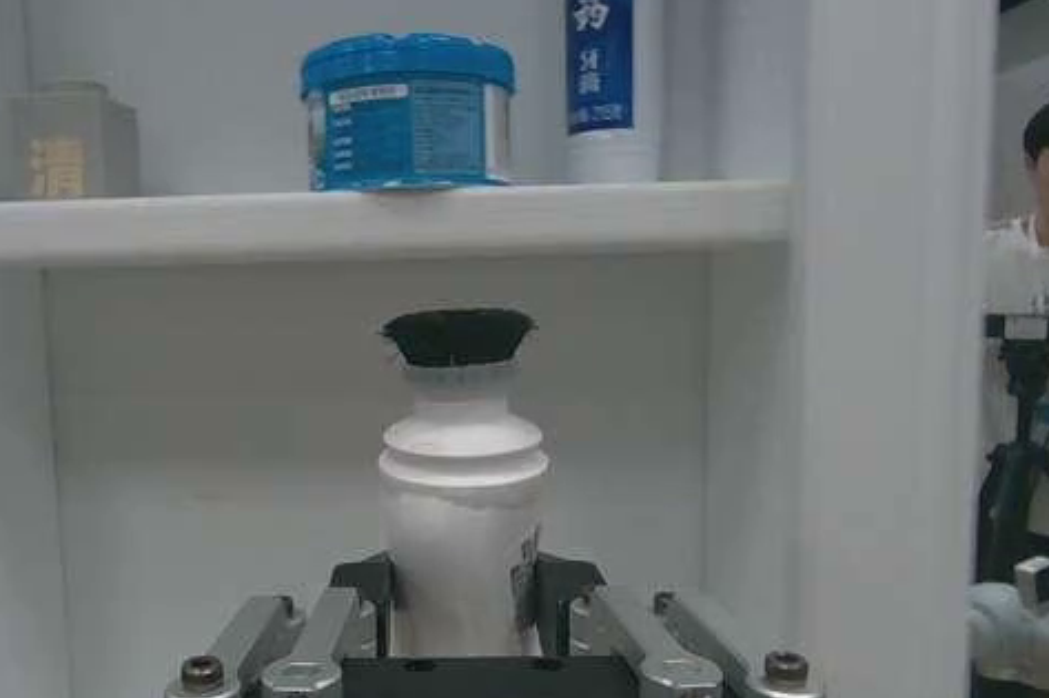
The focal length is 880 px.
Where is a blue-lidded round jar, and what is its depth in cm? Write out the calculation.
Position in the image: (406, 111)
Edges: (309, 113), (508, 113)
Span in the image = 508 − 309 = 199 px
Physical span ≈ 5.8 cm
Depth = focal length × physical span / span in the image = 880 × 5.8 / 199 = 25.6 cm
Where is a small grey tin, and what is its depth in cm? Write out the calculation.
Position in the image: (74, 145)
Edges: (16, 139), (138, 139)
Span in the image = 138 − 16 = 122 px
Physical span ≈ 4.1 cm
Depth = focal length × physical span / span in the image = 880 × 4.1 / 122 = 29.6 cm
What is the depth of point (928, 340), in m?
0.241
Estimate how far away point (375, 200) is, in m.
0.254
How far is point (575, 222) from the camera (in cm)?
25.4
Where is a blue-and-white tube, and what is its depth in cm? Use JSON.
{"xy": [602, 7], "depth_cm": 30.3}
